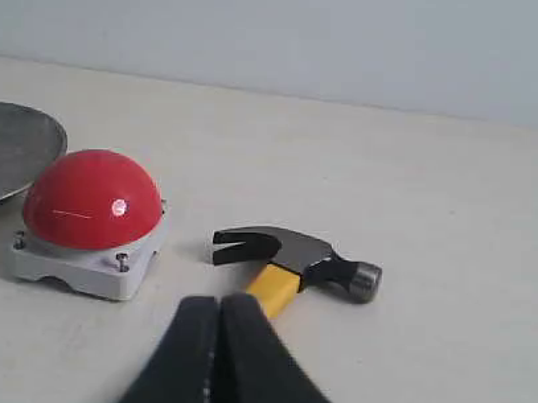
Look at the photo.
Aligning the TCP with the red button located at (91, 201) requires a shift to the left.
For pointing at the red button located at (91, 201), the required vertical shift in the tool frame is down.
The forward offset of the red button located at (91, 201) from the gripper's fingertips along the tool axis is 27.6 centimeters.
